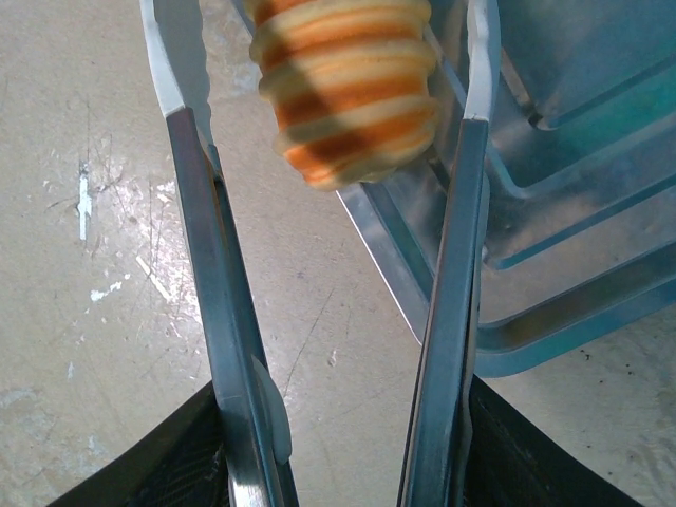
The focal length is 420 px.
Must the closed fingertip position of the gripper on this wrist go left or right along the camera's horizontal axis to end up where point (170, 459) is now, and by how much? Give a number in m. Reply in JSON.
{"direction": "left", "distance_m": 0.026}

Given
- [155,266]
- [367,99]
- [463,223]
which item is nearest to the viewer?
[463,223]

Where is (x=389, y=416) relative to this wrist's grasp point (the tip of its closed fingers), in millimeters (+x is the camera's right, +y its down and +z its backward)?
(23, 46, -102)

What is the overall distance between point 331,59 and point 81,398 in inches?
8.29

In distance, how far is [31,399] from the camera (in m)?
0.22

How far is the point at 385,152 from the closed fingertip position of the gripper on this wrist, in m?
0.08

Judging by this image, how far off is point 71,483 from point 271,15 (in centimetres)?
25.4

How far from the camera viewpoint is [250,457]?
0.08 m

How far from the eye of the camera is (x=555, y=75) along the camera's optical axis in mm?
173

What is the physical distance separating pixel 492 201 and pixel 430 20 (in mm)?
82

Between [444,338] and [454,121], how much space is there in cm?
12.6

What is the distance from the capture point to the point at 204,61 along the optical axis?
119 millimetres

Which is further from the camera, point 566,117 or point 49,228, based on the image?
point 49,228

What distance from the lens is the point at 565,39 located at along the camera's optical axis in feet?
0.56

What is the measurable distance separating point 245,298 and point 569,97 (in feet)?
0.53

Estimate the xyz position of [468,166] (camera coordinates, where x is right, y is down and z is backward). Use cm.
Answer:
(3.1, -2.0, -9.7)

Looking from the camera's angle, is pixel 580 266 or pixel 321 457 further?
pixel 321 457

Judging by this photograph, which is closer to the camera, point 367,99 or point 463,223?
point 463,223

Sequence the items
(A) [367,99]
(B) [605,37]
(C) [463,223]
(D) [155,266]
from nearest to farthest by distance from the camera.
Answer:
1. (C) [463,223]
2. (A) [367,99]
3. (B) [605,37]
4. (D) [155,266]

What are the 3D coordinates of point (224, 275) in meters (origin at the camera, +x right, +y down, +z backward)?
(-0.024, 0.005, -0.087)

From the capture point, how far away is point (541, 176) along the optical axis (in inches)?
6.99

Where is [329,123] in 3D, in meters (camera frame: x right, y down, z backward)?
(-0.003, -0.042, -0.136)

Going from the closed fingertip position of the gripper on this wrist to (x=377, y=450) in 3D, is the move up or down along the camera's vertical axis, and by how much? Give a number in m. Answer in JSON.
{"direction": "down", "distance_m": 0.064}

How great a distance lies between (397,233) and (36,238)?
7.19 inches

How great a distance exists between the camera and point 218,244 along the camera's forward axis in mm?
89

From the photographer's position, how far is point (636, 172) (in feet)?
0.57

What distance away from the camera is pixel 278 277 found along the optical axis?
0.644 ft
